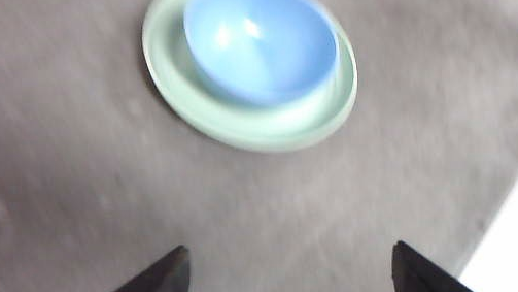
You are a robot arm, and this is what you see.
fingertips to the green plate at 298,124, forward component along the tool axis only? The green plate at 298,124 is 0.305 meters ahead.
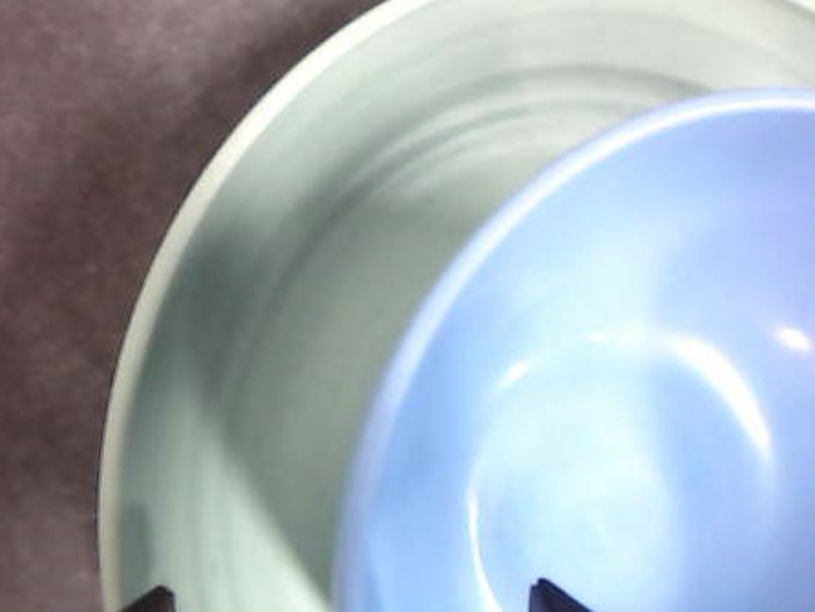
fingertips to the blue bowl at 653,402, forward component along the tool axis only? The blue bowl at 653,402 is 0.050 meters ahead.
